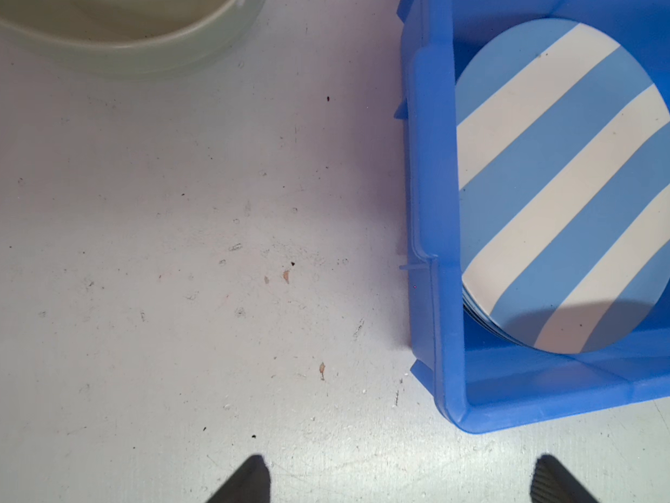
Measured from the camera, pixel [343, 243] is 0.252 metres away.
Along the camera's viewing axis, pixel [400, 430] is 0.249 metres out.
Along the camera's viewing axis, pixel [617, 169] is 0.226 metres out.
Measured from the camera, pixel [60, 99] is 0.242 metres away.
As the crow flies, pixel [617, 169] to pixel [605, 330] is 0.106 metres.
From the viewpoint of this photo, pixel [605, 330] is 0.216 metres away.
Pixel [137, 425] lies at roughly 0.236 metres from the camera.
